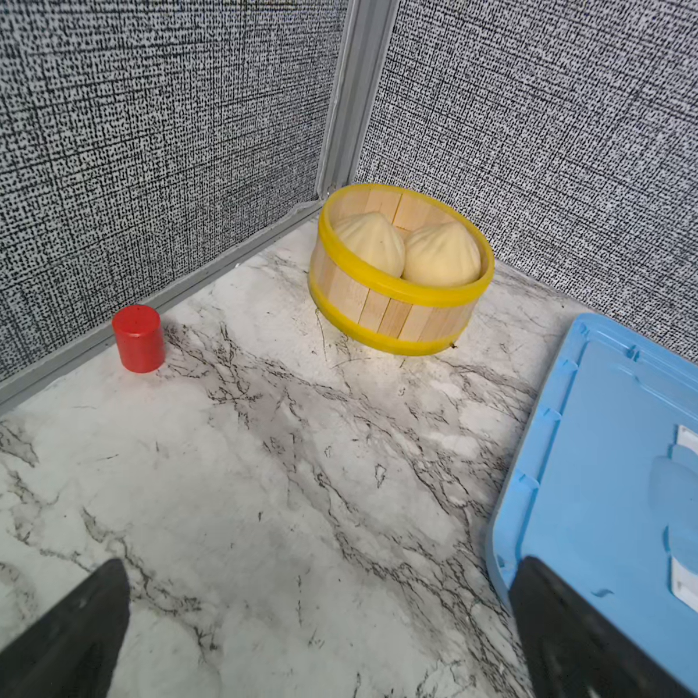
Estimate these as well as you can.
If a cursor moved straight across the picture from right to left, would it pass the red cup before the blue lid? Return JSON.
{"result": "no"}
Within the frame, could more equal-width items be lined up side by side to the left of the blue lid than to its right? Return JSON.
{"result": "yes"}
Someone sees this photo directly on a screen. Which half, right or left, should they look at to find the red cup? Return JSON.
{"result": "left"}
